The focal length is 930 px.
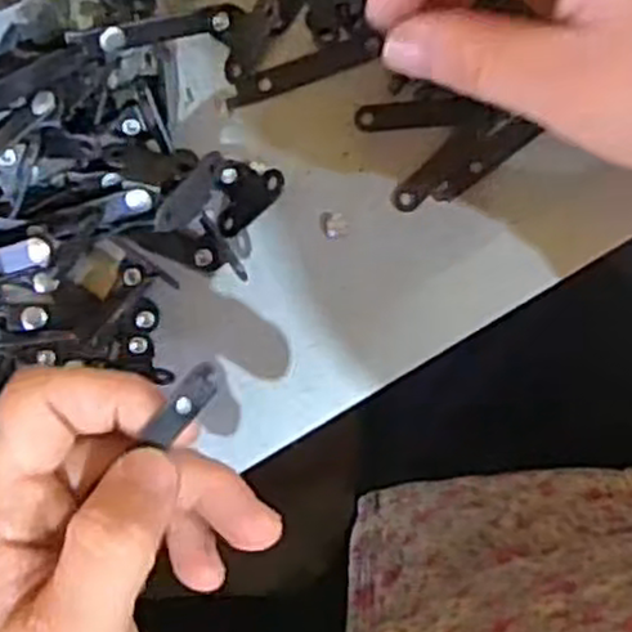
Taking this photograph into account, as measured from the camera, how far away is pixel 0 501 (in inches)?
8.76

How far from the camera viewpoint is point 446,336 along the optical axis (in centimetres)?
31.7

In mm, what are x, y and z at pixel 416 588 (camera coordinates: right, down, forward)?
(44, 119, 397)

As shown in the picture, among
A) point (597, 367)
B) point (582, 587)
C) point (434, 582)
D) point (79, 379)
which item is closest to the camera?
point (79, 379)

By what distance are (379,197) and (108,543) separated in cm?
15.3

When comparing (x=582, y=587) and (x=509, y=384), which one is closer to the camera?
(x=582, y=587)

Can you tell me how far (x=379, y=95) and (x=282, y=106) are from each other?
32mm

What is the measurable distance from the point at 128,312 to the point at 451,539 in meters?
0.189

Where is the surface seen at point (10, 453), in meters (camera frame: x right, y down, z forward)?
(-0.076, 0.034, 0.226)

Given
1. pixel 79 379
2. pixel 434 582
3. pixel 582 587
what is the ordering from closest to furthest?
pixel 79 379 → pixel 582 587 → pixel 434 582

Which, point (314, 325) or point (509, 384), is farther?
point (509, 384)

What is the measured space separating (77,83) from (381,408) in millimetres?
285

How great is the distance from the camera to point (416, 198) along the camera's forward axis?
0.313m

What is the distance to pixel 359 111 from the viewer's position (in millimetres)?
311

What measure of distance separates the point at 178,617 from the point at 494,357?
0.875ft

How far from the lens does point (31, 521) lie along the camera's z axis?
0.744 feet

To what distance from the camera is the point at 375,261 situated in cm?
31.5

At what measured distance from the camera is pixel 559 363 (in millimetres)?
475

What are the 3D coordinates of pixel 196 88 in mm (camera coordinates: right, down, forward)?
(-40, -75, 310)

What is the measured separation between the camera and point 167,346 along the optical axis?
311 mm

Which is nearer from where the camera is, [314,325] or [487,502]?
[314,325]

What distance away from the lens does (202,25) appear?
0.301 m

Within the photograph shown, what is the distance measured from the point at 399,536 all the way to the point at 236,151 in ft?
0.671
